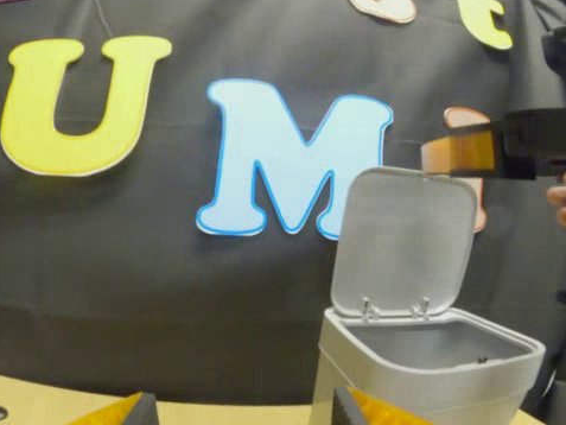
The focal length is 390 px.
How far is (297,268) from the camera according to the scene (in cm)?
74.0

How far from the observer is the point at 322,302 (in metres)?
0.752

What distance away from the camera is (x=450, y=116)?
0.886 meters

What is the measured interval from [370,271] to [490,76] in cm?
88.1

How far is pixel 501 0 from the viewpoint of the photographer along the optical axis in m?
1.012

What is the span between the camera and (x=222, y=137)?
2.355 feet

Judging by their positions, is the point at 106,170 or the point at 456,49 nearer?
the point at 106,170

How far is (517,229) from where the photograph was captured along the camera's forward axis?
0.914 metres

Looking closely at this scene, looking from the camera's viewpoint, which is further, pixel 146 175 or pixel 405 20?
pixel 405 20

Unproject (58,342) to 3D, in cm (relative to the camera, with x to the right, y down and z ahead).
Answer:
(-44.7, 29.3, 62.5)

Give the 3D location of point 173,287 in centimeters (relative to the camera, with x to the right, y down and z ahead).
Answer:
(-20.5, 16.1, 68.2)

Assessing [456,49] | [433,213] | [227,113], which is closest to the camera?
[433,213]

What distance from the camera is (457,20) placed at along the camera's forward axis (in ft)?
3.085

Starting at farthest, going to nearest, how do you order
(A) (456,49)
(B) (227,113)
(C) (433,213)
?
(A) (456,49) > (B) (227,113) > (C) (433,213)

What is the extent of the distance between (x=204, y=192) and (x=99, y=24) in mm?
501

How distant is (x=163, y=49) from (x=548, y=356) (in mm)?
1378

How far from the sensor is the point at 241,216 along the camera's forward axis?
70.3 cm

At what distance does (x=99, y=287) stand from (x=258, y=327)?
32.5 cm

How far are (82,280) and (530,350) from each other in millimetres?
740

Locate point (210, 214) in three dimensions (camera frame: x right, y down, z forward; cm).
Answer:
(-13.2, 0.3, 68.7)

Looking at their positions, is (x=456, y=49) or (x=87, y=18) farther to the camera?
(x=456, y=49)

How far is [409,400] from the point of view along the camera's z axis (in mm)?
292

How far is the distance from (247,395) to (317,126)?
662mm
